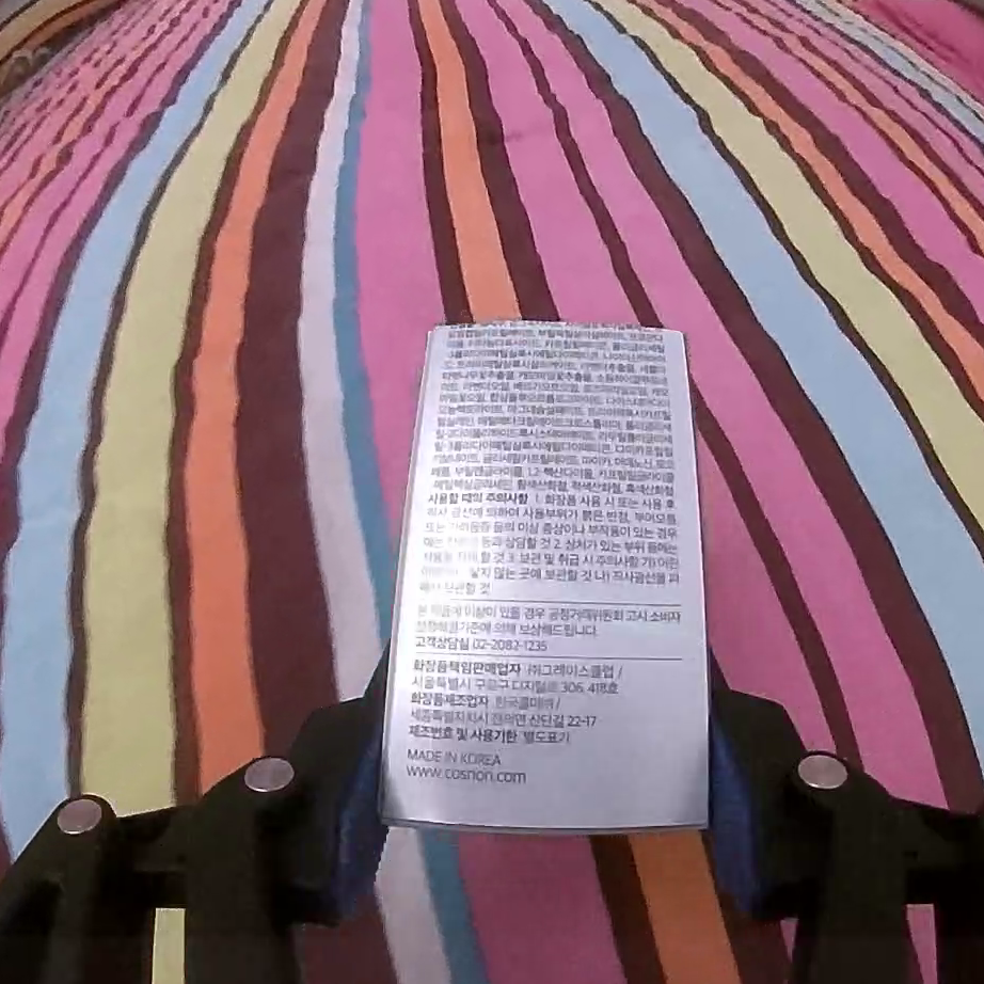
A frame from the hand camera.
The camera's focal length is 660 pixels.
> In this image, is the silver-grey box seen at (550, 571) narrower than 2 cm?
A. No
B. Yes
A. No
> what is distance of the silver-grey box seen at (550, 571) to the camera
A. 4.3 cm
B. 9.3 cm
B. 9.3 cm
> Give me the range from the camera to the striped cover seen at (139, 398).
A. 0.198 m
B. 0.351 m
A. 0.198 m
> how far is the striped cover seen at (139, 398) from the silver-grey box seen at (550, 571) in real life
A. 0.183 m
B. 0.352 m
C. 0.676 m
A. 0.183 m
